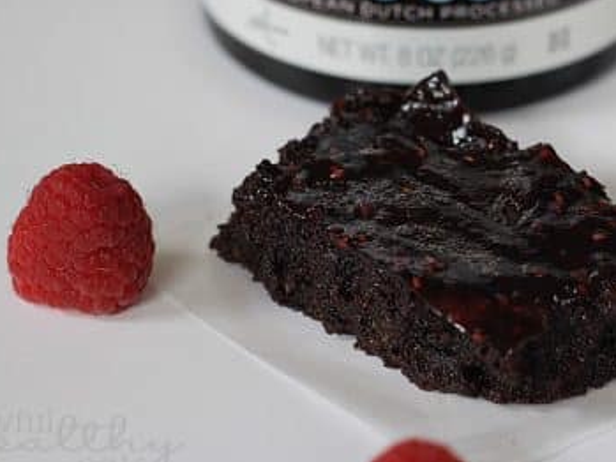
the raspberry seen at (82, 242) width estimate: 2 cm.
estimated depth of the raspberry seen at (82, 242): 47 cm.
